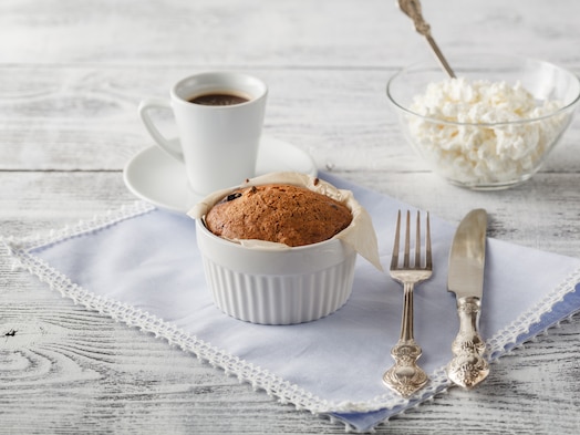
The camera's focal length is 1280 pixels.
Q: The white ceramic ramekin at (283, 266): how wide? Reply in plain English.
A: Best guess: 9.3 cm.
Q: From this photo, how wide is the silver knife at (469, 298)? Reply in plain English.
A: It's about 1.9 cm across.
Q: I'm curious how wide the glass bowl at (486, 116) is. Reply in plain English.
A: roughly 11.3 cm
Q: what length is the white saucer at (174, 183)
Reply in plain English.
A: About 12.2 cm, I think.
